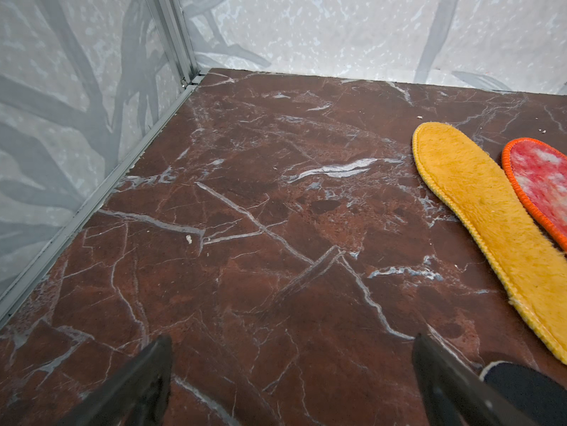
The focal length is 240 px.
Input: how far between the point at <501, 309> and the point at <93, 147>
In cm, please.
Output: 43.1 centimetres.
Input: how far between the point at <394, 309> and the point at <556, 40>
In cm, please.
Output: 41.8 centimetres.
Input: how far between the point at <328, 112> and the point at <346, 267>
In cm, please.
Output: 20.2 centimetres.
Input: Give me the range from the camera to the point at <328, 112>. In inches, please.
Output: 12.0 inches.
